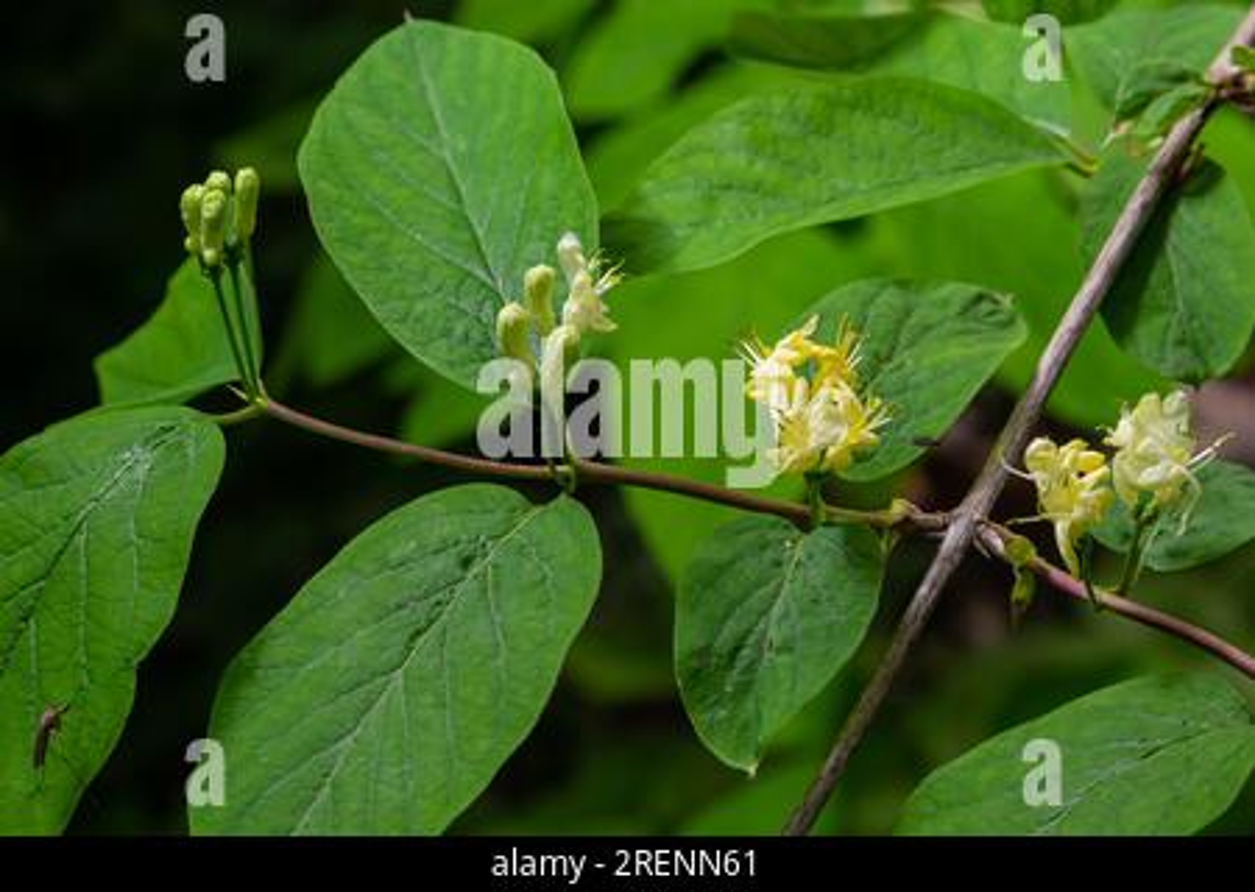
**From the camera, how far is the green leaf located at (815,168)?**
30 cm.

